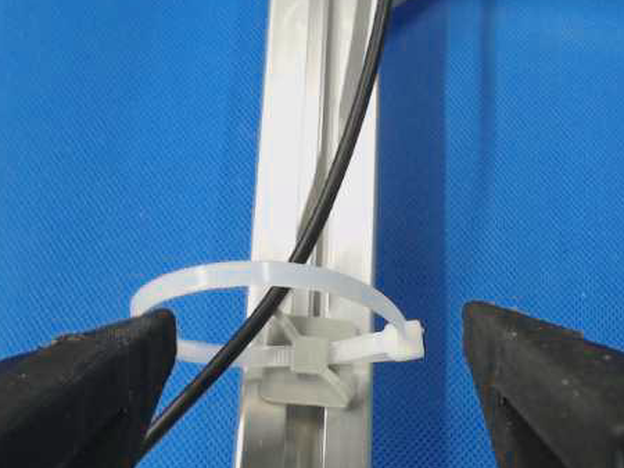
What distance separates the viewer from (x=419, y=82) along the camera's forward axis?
0.27 m

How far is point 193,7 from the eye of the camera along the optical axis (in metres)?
0.28

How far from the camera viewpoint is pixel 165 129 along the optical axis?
25.7 cm

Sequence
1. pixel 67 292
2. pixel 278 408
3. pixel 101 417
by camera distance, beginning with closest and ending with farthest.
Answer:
pixel 101 417, pixel 278 408, pixel 67 292

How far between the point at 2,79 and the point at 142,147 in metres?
0.05

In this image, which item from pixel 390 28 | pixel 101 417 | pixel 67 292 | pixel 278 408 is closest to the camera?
pixel 101 417

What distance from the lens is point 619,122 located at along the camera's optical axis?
266mm

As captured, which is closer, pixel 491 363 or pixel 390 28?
pixel 491 363

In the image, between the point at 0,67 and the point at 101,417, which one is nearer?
the point at 101,417

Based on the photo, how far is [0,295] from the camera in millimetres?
233

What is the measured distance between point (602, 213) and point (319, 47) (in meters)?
0.09

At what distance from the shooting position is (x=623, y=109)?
268 mm

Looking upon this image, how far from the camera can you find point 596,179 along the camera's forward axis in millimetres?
257

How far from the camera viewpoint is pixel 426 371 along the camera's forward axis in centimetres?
23.1

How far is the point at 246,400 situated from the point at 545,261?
0.10m

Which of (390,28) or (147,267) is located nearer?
(147,267)

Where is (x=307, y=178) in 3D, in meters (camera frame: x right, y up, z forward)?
(-0.001, 0.014, 0.227)

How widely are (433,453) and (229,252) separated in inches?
2.95

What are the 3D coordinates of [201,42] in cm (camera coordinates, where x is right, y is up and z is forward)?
(-3.3, 5.7, 27.1)

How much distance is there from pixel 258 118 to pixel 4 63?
0.08 metres

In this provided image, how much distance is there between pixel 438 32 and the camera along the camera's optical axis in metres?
0.28

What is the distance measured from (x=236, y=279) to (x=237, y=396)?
0.08m

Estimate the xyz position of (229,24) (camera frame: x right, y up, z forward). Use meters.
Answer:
(-0.025, 0.063, 0.274)
